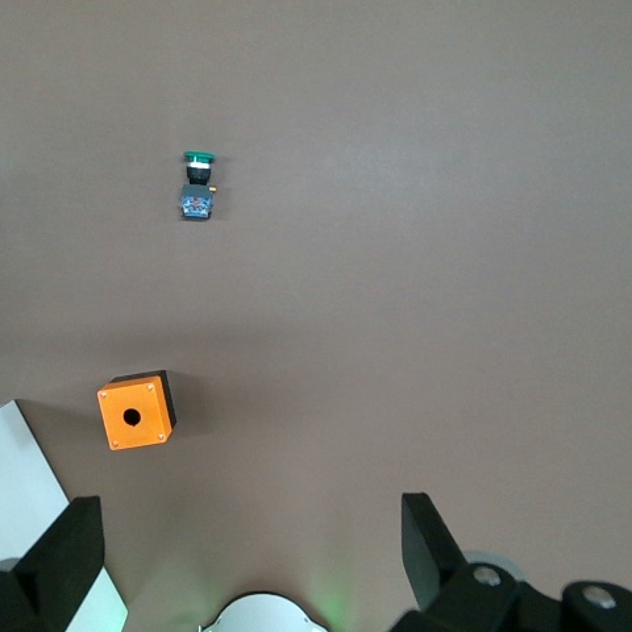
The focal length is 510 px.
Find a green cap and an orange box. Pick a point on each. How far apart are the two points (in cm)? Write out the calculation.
Green cap: at (194, 157), depth ~ 61.4 cm
Orange box: at (134, 402), depth ~ 62.0 cm
Difference in the image plane ~ 30.6 cm
Depth difference = 62.0 - 61.4 = 0.6 cm
Total distance = sqrt(difference in the image plane**2 + depth difference**2) = sqrt(30.6**2 + 0.6**2) = 30.6 cm
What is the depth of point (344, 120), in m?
0.624
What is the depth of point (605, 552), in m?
0.717
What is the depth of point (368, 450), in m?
0.695
